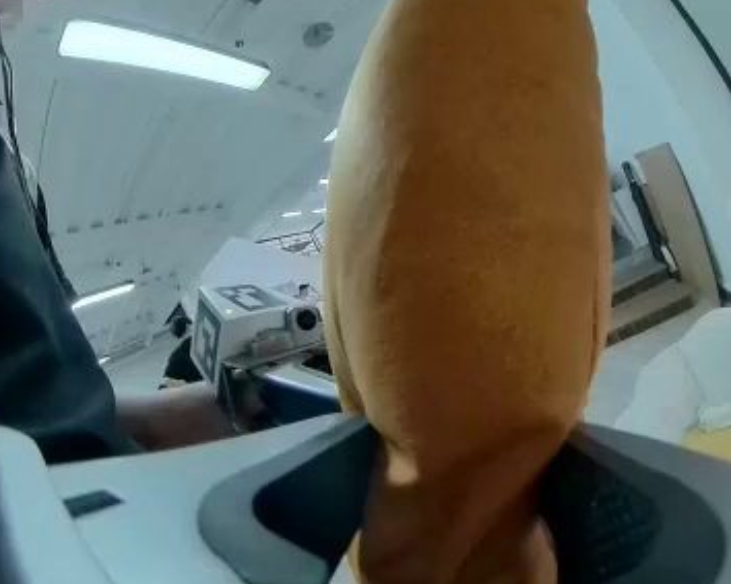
Operator: From where the camera sits, does pixel (341, 5) lie nearer than pixel (719, 164)?
Robot: no
Operator: From where the camera sits, does pixel (219, 137) lie nearer than pixel (506, 428)?
Robot: no
Operator: From where the camera sits, does pixel (696, 211) lie nearer than pixel (438, 388)?
Robot: no
Operator: Pixel (228, 172) and pixel (341, 5): distance?
Robot: 84.2 inches
Operator: I'd like the distance from the camera to pixel (228, 172).
Robot: 131.9 inches
